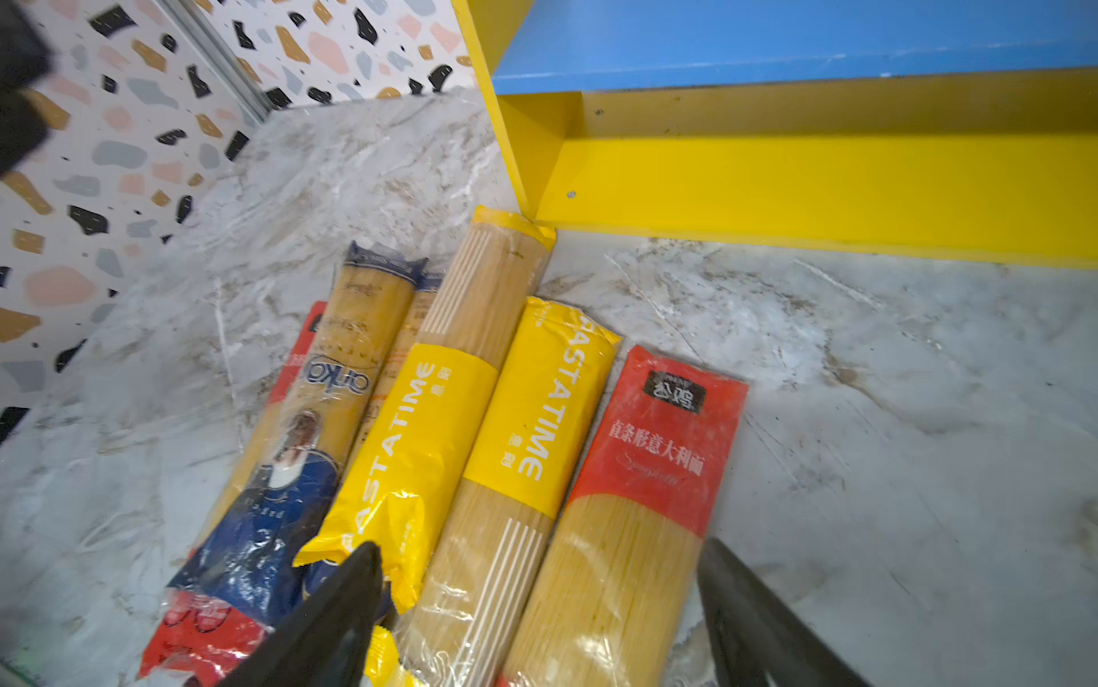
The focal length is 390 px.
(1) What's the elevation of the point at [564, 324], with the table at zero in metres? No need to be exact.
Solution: about 0.03 metres
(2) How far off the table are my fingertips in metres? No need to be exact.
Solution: about 0.18 metres
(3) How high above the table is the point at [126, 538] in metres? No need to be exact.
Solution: about 0.00 metres
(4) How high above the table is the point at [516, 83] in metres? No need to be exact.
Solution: about 0.14 metres
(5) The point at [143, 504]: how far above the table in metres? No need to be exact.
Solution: about 0.00 metres
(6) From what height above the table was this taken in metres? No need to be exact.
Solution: about 0.29 metres
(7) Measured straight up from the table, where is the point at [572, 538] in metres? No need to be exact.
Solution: about 0.03 metres
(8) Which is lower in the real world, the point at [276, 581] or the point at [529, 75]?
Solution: the point at [276, 581]
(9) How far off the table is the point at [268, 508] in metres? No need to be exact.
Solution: about 0.05 metres
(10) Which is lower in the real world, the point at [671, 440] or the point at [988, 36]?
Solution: the point at [671, 440]
